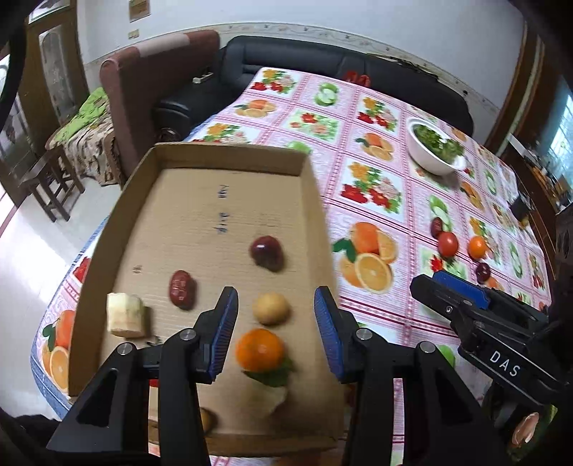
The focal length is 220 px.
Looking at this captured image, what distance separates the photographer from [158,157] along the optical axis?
9.86 inches

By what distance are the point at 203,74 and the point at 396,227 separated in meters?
1.571

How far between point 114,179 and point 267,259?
1654mm

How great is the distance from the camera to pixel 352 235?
0.238 m

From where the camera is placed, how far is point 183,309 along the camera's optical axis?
167mm

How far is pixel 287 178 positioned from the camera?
0.910ft

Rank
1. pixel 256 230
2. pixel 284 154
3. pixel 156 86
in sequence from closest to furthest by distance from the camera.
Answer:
1. pixel 256 230
2. pixel 284 154
3. pixel 156 86

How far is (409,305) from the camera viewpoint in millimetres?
193

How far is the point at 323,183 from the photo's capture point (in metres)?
0.284

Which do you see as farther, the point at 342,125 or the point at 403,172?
the point at 342,125

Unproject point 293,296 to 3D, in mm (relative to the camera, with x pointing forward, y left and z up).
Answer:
(188, -15, -54)

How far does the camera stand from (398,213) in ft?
0.872

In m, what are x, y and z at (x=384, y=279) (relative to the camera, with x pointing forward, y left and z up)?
(0.209, -0.115, -0.047)

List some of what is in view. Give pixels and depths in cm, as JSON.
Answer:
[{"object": "dark plum", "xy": [267, 253], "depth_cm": 18.8}, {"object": "red date", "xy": [182, 289], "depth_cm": 16.1}, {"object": "cut pale chunk", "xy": [125, 315], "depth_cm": 13.1}, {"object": "pale round fruit", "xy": [270, 308], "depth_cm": 15.7}, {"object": "cardboard tray", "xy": [229, 154], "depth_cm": 25.9}]

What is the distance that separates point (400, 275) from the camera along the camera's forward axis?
212 mm

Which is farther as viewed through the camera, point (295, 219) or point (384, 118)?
point (384, 118)

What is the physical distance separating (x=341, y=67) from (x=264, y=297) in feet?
4.714

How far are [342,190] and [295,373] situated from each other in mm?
225
